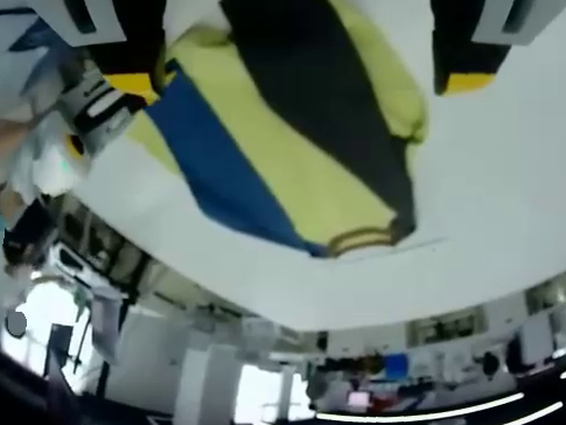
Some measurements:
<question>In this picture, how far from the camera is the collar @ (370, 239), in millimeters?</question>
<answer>427</answer>
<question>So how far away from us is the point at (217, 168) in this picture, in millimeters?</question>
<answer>344</answer>
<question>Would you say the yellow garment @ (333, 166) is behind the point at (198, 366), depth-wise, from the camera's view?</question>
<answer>no</answer>
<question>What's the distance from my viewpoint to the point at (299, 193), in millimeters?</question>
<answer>359</answer>
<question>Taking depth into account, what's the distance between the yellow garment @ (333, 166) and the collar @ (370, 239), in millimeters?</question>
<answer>187</answer>
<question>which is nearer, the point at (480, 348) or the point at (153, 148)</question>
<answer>point at (153, 148)</answer>
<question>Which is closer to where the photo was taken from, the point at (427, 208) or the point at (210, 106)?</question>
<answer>point at (210, 106)</answer>
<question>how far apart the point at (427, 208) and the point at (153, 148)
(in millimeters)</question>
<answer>436</answer>
